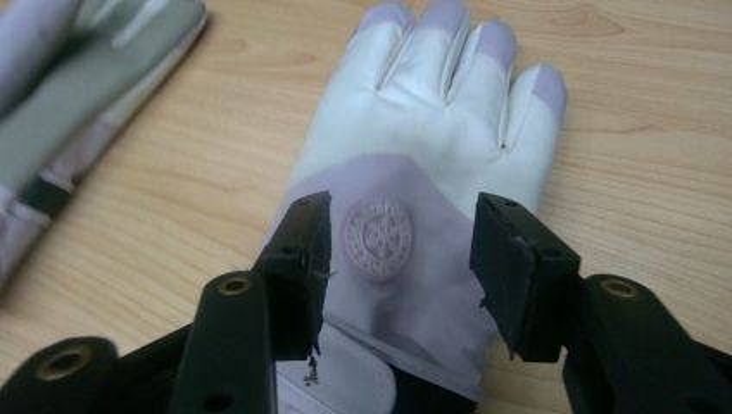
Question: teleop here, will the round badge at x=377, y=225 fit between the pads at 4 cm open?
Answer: Yes

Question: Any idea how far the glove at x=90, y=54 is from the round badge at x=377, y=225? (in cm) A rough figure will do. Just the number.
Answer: 21

